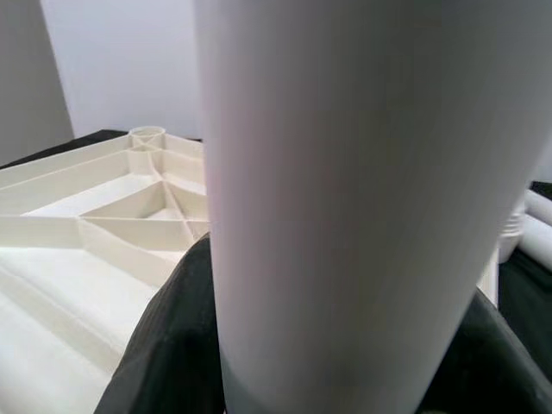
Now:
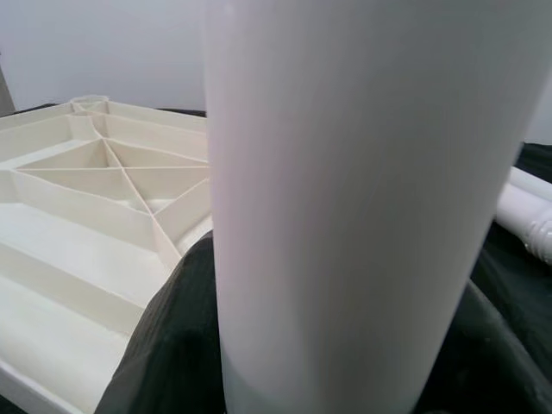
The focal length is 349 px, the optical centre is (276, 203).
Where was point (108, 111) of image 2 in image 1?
[164, 146]
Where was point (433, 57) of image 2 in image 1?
out of view
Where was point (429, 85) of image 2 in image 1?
out of view
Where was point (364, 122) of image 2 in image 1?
out of view
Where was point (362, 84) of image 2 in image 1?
out of view
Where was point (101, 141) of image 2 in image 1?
[160, 184]
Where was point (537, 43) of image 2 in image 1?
out of view
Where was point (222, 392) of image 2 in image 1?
on the gripper
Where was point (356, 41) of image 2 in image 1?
out of view
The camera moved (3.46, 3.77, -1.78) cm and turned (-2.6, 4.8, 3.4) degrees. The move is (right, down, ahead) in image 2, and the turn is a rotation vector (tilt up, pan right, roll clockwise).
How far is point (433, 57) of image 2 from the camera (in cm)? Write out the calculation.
In image 1: out of view, so can't triangulate
Estimated depth ≈ 3.8 cm
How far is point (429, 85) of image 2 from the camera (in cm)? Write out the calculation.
In image 1: out of view, so can't triangulate
Estimated depth ≈ 4.0 cm
